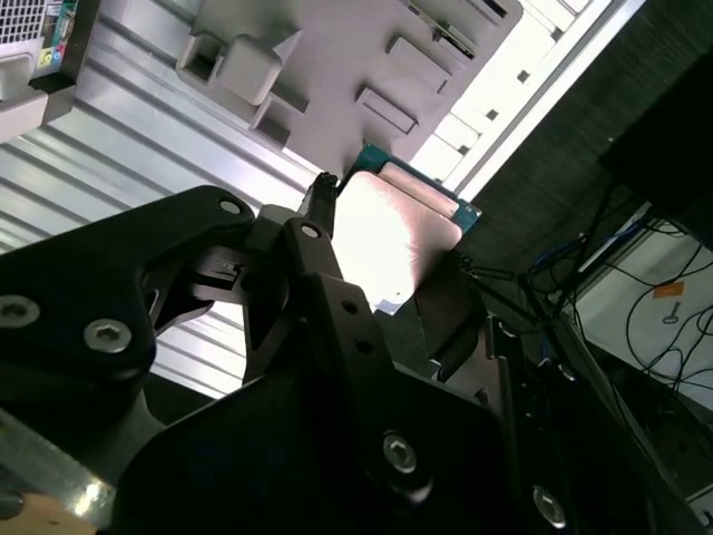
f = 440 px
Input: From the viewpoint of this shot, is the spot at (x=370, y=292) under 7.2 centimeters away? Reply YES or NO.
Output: NO
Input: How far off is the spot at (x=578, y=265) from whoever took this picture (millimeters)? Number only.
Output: 1208
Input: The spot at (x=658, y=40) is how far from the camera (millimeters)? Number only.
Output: 1090
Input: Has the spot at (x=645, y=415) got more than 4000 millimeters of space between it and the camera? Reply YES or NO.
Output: NO
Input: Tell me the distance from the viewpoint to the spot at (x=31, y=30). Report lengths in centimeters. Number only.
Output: 30.6
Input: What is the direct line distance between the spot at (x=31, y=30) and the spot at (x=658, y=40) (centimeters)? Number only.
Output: 132.0
